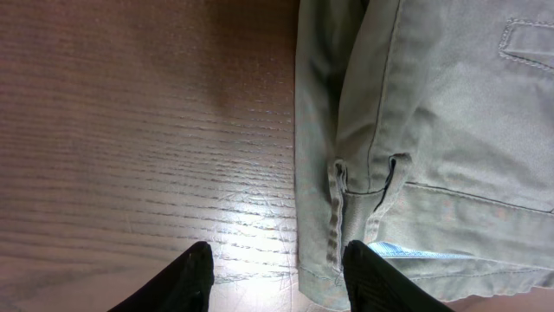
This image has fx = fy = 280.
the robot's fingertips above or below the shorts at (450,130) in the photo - below
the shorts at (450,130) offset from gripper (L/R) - right: 9 cm
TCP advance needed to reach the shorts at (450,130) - 7 cm
